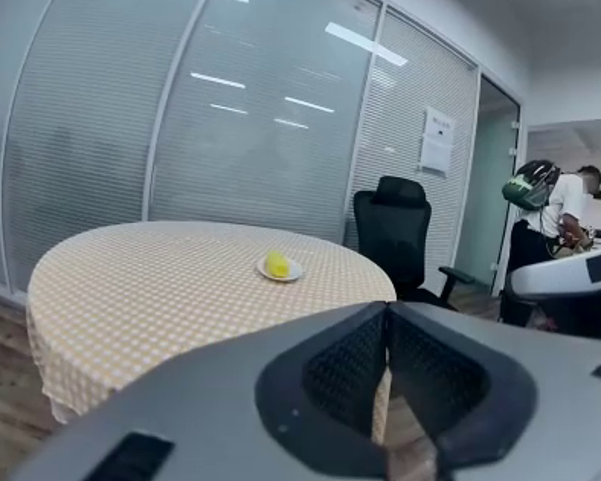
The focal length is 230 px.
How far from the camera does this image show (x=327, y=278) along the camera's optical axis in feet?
2.215

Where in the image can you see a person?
(577, 209)

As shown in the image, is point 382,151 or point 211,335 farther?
point 382,151

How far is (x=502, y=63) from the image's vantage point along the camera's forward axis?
51.42 inches

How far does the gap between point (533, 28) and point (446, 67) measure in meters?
2.174

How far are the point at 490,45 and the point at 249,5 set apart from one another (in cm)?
228.6

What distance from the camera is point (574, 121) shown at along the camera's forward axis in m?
1.051

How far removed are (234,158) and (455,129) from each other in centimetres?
166.8

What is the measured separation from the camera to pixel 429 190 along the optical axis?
4.992 ft

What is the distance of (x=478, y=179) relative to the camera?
1.908m

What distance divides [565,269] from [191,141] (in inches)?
55.03

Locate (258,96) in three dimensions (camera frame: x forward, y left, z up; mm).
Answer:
(1135, 268, 752)

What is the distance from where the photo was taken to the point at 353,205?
128.5 cm

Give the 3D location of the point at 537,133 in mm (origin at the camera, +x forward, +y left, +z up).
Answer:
(1497, -2618, 1128)

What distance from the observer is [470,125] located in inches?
56.91

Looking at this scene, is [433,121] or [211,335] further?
[433,121]

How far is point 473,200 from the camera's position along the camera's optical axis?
1.974m

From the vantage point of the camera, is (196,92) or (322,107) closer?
(196,92)
